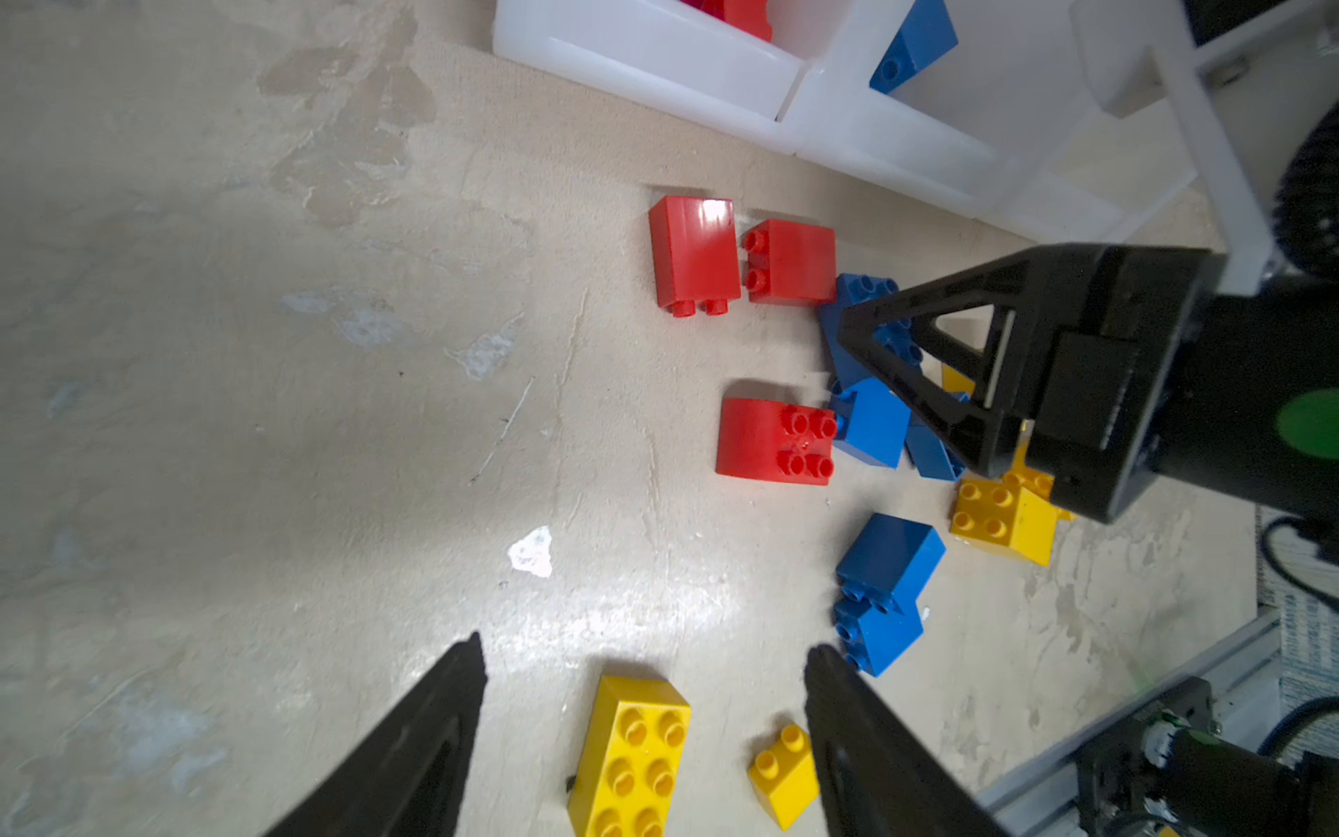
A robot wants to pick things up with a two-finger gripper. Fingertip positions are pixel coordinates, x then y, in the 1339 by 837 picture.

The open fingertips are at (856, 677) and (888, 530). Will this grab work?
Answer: No

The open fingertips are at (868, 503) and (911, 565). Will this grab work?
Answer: Yes

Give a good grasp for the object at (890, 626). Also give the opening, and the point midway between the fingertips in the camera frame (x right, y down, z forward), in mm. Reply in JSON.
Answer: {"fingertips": [[863, 684], [890, 499]], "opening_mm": 87, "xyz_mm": [116, 87, 238]}

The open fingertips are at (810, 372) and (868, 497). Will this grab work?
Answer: No

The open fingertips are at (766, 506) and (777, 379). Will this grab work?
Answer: Yes

